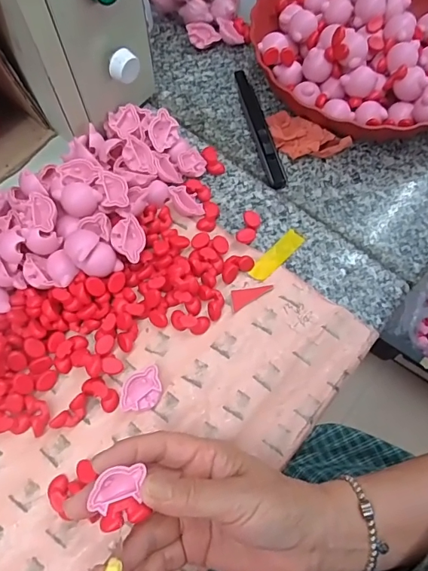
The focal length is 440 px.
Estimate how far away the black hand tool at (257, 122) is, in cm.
44.9
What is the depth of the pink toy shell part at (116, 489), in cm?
26.8
